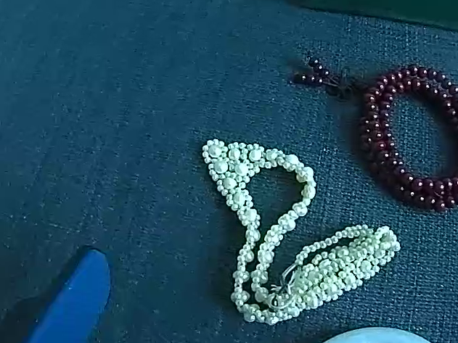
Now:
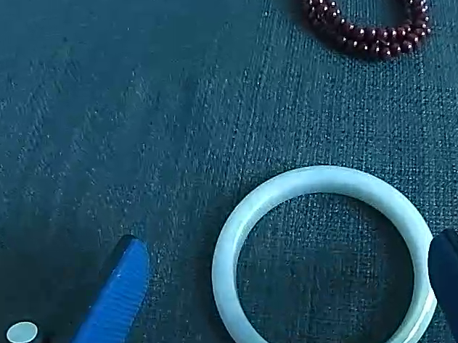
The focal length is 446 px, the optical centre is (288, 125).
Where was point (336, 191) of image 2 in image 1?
out of view
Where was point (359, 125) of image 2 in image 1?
[409, 279]
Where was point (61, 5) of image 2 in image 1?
[105, 111]
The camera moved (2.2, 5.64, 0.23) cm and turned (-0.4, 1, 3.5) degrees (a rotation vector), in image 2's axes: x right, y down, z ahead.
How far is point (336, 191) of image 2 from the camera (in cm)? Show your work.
Match in image 1: out of view, so can't triangulate
Depth ≈ 14.4 cm
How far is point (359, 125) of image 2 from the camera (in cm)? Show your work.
Match in image 1: (409, 279)
Lens distortion: too large to triangulate
Depth ≈ 16.2 cm
